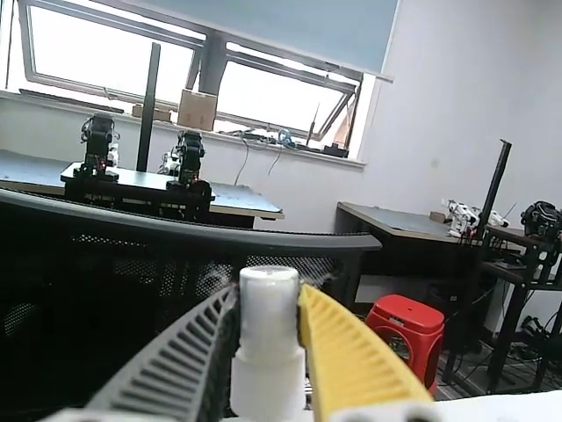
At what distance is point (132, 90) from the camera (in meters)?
2.073

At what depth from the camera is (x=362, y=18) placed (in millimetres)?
2214

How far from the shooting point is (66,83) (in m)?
1.978

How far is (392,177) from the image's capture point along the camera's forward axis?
2624mm

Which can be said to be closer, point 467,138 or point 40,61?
point 40,61

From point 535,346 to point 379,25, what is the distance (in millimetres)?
1955

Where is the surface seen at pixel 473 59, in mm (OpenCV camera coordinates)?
(1239, -994, 2583)

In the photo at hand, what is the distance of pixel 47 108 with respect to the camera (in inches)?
77.43

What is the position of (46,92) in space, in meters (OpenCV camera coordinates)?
(-1.170, -0.589, 1.959)

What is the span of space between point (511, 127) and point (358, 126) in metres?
1.149

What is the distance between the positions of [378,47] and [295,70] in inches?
19.45

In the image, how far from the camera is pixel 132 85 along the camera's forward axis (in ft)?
6.777

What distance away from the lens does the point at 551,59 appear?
262.1 cm

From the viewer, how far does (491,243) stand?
204.7 cm

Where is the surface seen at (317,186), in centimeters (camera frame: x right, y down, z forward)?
(21.6, -16.1, 249.4)

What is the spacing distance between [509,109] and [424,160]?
0.715 meters

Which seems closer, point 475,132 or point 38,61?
point 38,61

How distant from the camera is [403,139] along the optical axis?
2.588 metres

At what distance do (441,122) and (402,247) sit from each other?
0.889 m

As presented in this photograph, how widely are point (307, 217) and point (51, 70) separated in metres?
1.587
